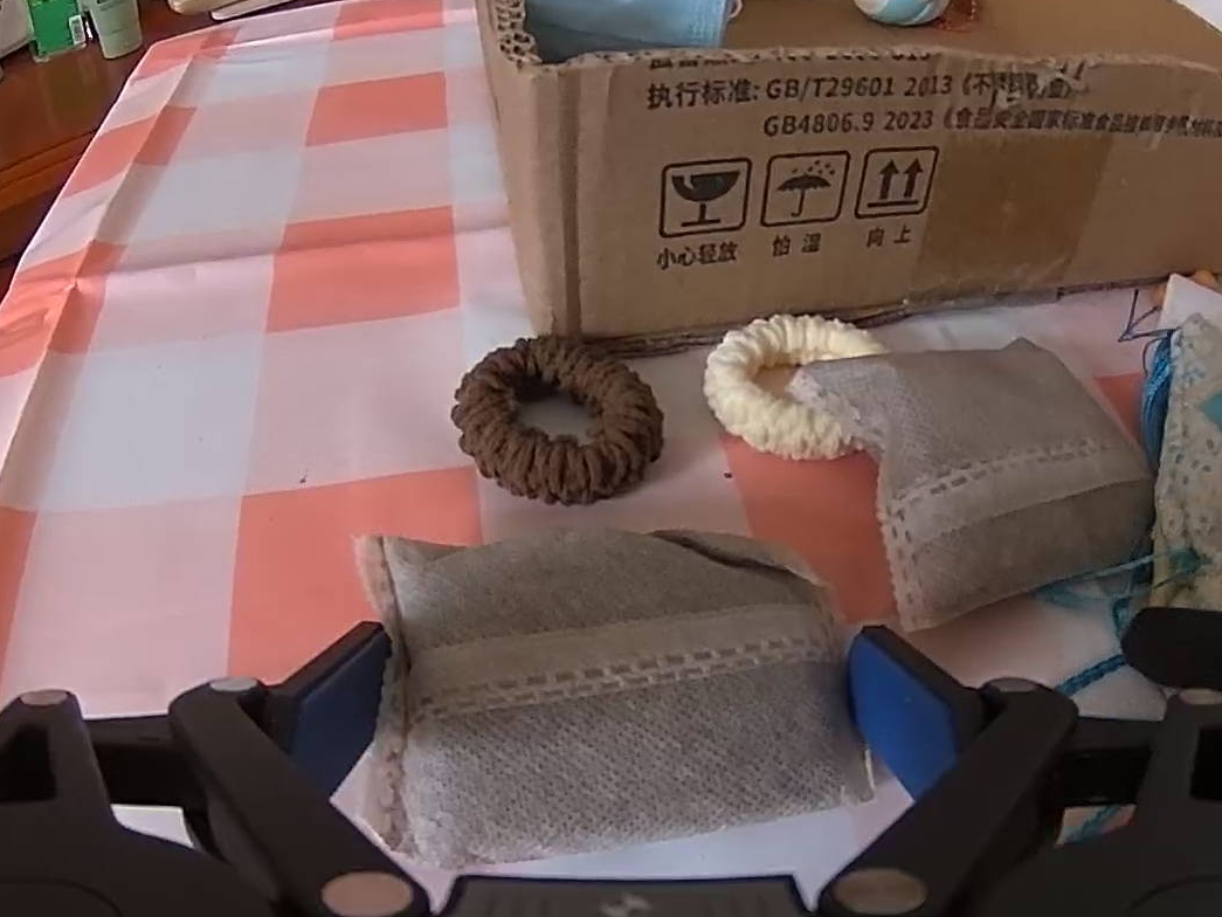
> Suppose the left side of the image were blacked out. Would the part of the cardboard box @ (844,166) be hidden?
no
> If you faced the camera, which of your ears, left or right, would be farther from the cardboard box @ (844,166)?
right
